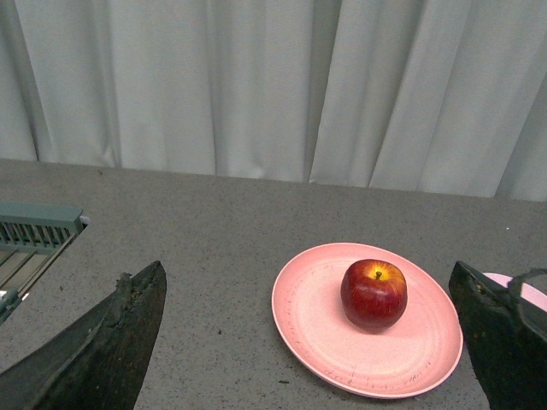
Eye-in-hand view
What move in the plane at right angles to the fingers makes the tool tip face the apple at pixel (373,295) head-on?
right by 10.2 centimeters; down by 20.4 centimeters

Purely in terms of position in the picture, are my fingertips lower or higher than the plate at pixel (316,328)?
higher

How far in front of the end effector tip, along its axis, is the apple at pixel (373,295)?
~20.1 centimeters

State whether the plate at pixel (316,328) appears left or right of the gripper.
right

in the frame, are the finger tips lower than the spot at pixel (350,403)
no

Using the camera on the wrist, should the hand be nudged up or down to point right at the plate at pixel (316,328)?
down

